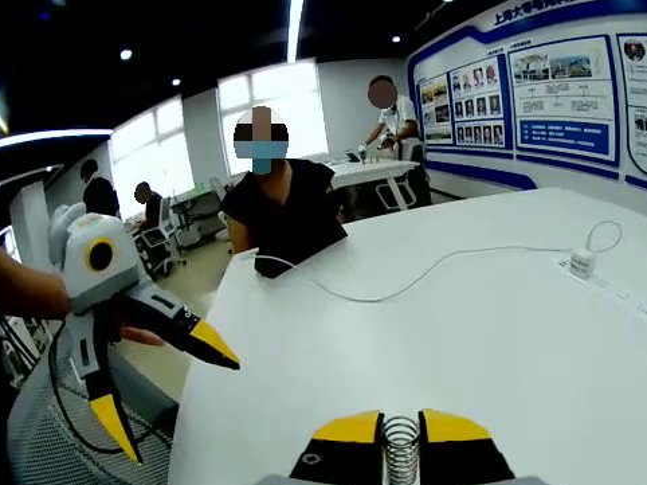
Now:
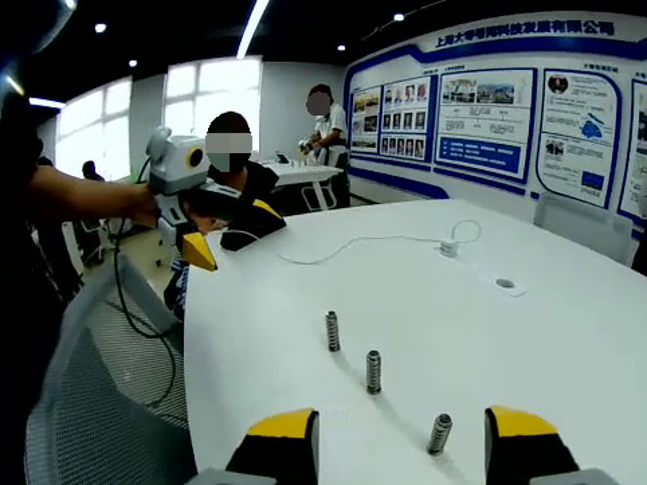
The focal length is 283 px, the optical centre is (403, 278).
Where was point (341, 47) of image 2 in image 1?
[396, 39]
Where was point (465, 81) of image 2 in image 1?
[535, 57]
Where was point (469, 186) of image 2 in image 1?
[557, 172]
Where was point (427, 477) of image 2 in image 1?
out of view
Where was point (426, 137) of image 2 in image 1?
[503, 122]
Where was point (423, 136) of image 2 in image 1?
[500, 121]
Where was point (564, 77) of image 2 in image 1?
[639, 41]
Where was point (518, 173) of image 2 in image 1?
[609, 155]
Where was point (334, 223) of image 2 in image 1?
[417, 229]
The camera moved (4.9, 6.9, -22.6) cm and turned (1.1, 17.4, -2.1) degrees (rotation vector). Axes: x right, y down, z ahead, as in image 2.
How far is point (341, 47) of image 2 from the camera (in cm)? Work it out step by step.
Match in image 1: (396, 39)
Lens distortion: too large to triangulate
Depth ≈ 310.3 cm
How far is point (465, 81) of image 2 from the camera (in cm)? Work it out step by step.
Match in image 1: (535, 57)
Lens distortion: too large to triangulate
Depth ≈ 228.5 cm
